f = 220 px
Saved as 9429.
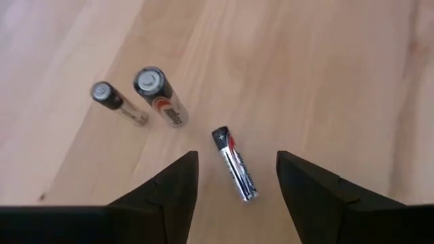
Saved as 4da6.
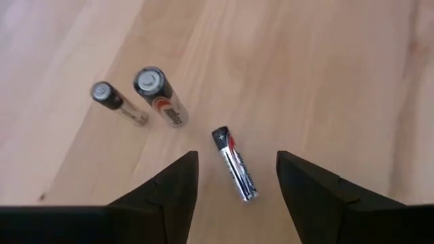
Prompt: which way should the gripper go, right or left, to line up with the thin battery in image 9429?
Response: Left

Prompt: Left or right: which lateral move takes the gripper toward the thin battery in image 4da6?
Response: Left

